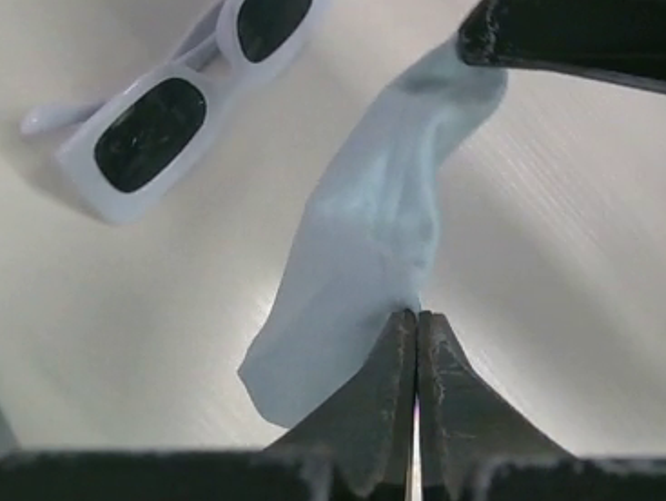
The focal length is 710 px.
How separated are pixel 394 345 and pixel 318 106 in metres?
0.22

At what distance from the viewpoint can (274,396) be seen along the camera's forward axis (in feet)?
0.60

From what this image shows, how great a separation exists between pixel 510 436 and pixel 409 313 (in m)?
0.06

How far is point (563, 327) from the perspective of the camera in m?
0.34

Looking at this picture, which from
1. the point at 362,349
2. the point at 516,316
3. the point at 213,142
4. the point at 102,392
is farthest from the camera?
the point at 516,316

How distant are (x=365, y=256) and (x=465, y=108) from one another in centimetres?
6.9

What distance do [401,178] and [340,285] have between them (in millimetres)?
33

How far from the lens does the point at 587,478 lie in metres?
0.03

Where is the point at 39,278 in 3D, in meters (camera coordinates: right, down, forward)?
(-0.109, 0.011, 0.282)

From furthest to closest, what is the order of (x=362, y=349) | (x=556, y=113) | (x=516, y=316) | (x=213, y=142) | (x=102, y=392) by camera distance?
(x=556, y=113), (x=516, y=316), (x=213, y=142), (x=102, y=392), (x=362, y=349)

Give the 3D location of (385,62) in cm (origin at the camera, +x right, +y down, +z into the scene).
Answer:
(2.6, -9.0, 33.9)

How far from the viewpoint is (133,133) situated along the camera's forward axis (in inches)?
10.88

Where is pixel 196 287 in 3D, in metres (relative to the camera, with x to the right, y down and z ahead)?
(-0.054, 0.015, 0.297)

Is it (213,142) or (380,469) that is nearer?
(380,469)

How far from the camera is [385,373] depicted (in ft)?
0.35

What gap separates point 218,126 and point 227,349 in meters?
0.09

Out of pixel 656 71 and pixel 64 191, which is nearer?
pixel 656 71

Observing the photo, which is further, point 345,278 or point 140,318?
point 140,318

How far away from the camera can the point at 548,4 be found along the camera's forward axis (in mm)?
184

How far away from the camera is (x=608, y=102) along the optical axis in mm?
373

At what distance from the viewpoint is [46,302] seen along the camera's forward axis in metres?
0.28

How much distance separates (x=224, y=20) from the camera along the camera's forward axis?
288 millimetres

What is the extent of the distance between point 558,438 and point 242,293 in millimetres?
166
